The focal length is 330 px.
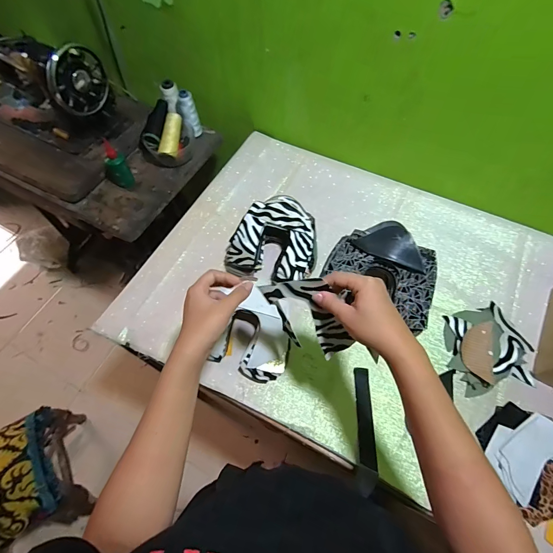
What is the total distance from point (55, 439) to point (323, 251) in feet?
3.44

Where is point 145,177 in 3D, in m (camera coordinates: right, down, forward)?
(-0.323, -0.244, 0.821)

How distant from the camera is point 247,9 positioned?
0.63 m

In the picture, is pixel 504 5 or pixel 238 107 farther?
pixel 238 107

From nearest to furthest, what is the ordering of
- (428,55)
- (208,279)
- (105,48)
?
(208,279), (428,55), (105,48)

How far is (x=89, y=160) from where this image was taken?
0.81 m

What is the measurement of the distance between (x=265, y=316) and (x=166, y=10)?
716mm

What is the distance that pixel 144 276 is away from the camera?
670mm

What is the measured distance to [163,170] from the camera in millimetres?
809

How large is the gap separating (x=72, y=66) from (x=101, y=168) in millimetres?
211

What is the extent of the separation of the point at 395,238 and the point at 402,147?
25.6 centimetres

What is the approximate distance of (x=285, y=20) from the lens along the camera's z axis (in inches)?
24.38

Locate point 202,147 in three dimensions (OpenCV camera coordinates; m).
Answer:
(-0.186, -0.327, 0.840)

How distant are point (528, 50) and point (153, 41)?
0.79 m

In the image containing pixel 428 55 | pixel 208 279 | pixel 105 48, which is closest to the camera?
pixel 208 279

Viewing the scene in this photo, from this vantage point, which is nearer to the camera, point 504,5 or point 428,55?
point 504,5

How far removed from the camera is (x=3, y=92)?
3.042 ft

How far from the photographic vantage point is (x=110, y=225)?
746mm

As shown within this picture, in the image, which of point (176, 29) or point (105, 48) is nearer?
point (176, 29)

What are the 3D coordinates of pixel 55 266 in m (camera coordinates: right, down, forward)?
(-0.998, -0.045, 1.501)

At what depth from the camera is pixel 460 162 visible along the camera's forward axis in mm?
691

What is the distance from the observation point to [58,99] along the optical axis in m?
0.69

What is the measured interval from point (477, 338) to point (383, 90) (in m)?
0.50
